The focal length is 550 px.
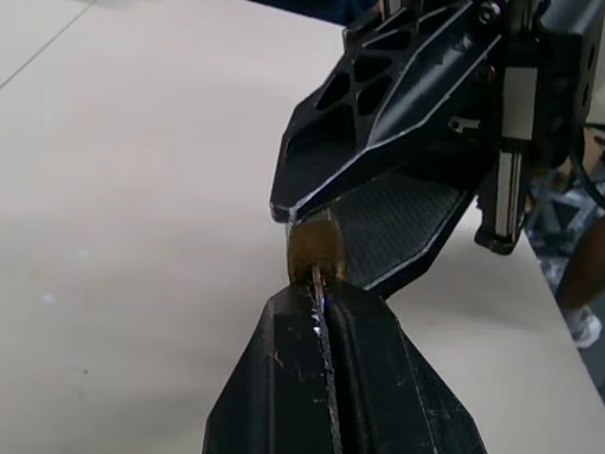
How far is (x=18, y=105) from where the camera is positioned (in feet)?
1.15

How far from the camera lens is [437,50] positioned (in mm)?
112

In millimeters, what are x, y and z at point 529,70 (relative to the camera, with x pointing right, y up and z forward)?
(51, 36, 130)

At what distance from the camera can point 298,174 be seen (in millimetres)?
95

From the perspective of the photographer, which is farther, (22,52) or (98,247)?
(22,52)

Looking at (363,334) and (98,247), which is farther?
(98,247)

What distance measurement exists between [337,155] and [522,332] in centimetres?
24.9

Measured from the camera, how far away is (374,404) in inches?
2.49

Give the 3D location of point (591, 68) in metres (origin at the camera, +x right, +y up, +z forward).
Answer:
(0.070, 0.038, 0.140)

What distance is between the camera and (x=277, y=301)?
87mm

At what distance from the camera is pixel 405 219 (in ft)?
0.42

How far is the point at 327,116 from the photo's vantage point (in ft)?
0.33

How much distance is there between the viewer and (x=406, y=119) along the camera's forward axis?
100 millimetres

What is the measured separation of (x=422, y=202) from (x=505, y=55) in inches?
1.50

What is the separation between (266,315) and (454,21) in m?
0.07

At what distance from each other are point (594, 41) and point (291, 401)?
11.8 cm

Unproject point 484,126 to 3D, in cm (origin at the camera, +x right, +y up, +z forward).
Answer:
(4.7, 2.6, 14.6)

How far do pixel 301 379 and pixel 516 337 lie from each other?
0.27m

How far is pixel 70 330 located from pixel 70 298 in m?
0.02

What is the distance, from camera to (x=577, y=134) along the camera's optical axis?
14.6 centimetres

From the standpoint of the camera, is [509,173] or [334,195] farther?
[509,173]

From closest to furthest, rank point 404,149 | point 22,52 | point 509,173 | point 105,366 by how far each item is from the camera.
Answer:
point 404,149, point 509,173, point 105,366, point 22,52

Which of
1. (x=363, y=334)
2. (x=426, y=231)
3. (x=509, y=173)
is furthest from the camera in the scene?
(x=509, y=173)
